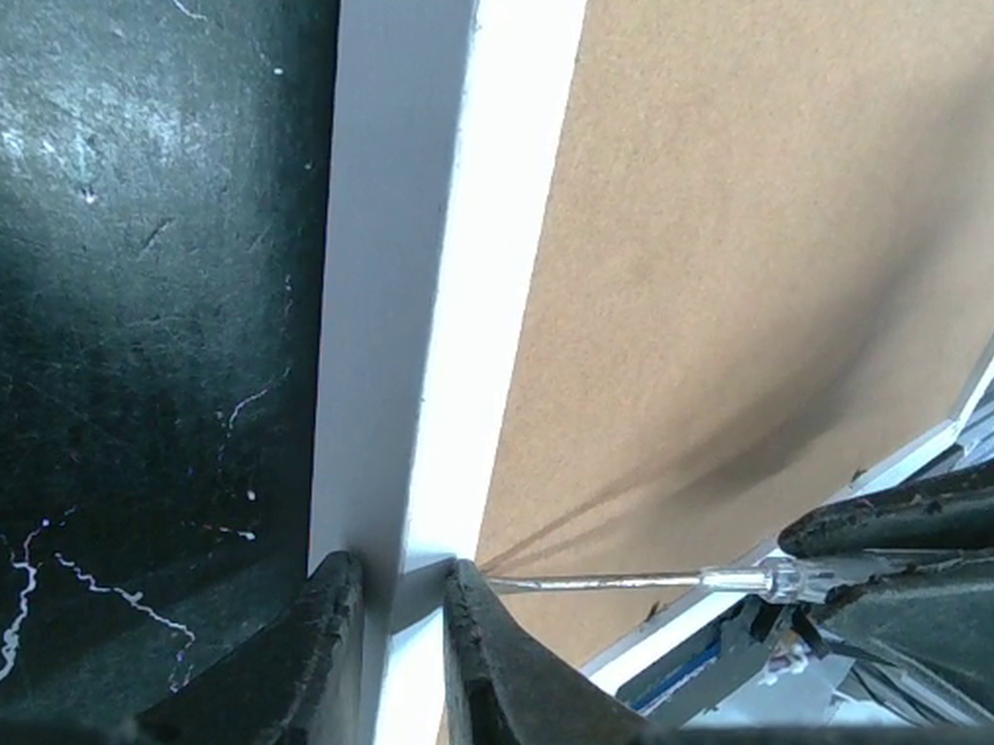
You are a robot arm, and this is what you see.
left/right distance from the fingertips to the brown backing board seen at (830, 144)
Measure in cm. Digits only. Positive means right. 9
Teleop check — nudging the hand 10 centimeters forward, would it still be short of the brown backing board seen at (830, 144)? No
